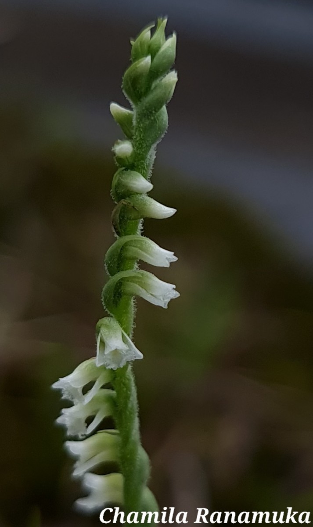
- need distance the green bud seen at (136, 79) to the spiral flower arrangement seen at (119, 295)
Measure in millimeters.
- 21 millimeters.
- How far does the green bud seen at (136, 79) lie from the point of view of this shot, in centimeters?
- 8.4 centimeters.
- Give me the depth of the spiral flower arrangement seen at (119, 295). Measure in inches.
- 3.5 inches.
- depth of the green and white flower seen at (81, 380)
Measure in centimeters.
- 9.0 centimeters.
